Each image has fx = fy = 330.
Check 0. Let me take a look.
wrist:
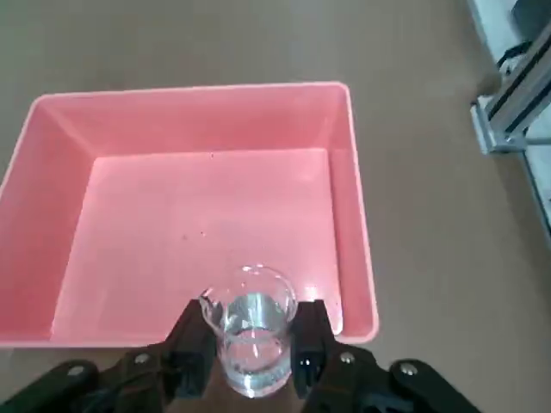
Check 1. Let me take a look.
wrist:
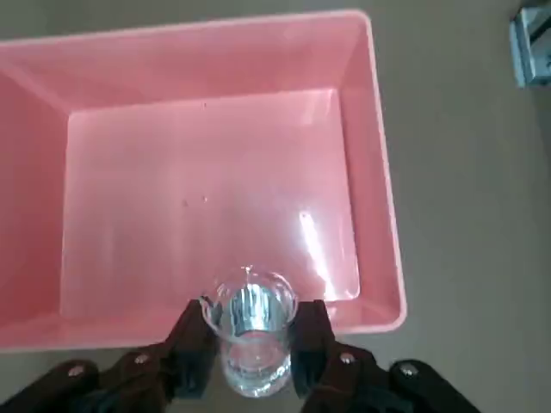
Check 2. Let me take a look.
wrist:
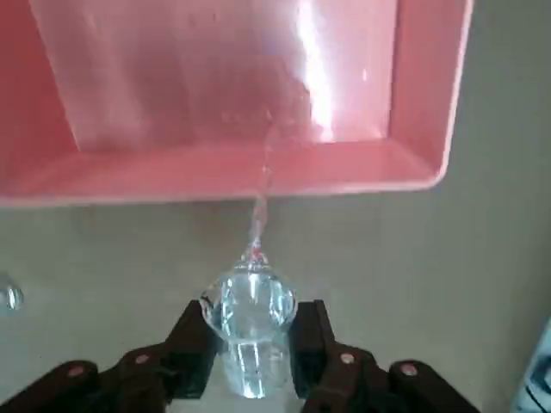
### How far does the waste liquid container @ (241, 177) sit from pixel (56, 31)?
20.5 centimetres.

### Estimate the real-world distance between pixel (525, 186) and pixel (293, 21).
28.0 centimetres.

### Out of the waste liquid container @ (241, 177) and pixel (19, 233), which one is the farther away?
Pixel (19, 233).

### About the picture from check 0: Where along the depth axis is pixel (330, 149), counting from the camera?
40.6 centimetres.

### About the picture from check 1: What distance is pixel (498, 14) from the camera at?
36.6 centimetres.

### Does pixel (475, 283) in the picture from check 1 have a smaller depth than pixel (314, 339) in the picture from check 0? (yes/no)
No.

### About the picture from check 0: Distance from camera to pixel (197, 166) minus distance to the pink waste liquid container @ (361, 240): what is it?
14.6 centimetres.

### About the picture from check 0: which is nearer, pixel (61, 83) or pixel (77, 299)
Pixel (77, 299).

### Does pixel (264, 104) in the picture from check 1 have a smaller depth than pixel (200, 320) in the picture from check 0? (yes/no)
No.

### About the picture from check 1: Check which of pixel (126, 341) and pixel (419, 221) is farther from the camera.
Pixel (419, 221).

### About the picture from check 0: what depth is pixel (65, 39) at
53.1 centimetres.

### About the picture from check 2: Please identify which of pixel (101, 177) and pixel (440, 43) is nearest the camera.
Pixel (440, 43).

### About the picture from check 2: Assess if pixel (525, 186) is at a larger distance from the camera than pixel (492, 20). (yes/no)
Yes.

